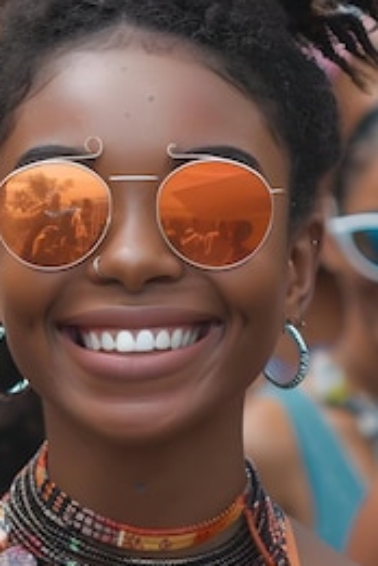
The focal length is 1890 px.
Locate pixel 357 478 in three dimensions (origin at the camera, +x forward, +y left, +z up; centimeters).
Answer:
(392, -35, -41)

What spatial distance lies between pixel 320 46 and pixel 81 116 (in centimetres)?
42

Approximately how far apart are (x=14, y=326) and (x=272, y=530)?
1.42 feet

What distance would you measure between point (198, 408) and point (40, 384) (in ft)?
0.65

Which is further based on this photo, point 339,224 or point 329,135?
point 339,224

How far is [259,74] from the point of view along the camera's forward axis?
92.6 inches

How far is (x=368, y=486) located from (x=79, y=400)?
5.81 feet

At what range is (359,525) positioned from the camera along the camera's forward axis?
3.20 m

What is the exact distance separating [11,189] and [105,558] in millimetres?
465

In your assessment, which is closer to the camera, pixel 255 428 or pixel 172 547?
pixel 172 547

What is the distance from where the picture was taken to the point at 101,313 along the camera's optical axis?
2209 millimetres

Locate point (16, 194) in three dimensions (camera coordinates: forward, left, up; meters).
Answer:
(2.24, 0.20, 0.11)

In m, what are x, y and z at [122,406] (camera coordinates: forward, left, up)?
(2.22, 0.08, -0.15)

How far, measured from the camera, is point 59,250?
7.26 feet

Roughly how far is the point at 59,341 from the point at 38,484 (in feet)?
0.74

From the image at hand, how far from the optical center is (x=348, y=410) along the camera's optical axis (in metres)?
4.15

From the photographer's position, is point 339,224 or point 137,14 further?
point 339,224

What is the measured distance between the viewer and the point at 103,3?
2.38 m

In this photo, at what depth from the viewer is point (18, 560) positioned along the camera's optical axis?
233 centimetres

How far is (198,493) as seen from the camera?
7.67ft

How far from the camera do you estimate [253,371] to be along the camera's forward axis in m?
2.29
